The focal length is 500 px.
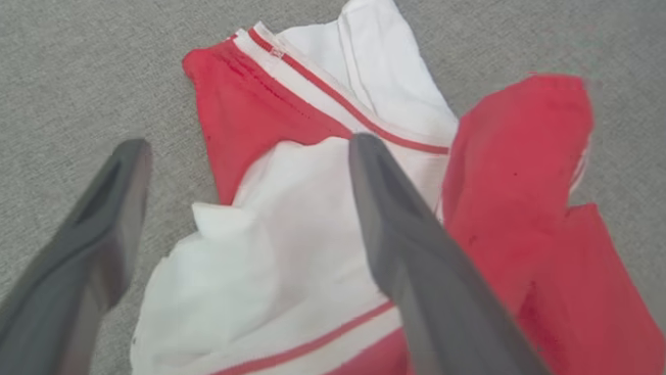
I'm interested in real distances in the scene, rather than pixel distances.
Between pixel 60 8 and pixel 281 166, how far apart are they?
0.562 feet

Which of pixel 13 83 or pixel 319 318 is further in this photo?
pixel 13 83

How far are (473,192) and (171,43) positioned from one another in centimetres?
17.7

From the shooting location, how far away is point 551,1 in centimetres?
29.4

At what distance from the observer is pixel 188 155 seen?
0.227 m

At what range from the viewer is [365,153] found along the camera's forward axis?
9.7 centimetres

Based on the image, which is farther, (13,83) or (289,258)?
(13,83)

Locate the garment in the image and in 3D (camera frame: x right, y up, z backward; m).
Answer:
[277, 243], at (-0.020, -0.020, -0.181)

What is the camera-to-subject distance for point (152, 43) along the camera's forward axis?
0.253 m

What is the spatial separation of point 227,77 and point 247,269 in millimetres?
98

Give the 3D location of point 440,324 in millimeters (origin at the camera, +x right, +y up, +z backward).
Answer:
(14, -18, -71)

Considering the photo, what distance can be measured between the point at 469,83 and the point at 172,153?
0.501 ft

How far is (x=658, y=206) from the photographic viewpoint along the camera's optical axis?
0.826 ft

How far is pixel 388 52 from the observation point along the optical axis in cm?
24.9

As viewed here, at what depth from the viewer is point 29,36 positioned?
0.818 ft

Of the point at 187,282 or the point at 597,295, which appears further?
the point at 597,295

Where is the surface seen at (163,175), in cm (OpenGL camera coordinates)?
(-7.6, 0.5, -22.2)

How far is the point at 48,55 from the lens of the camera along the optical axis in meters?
0.244
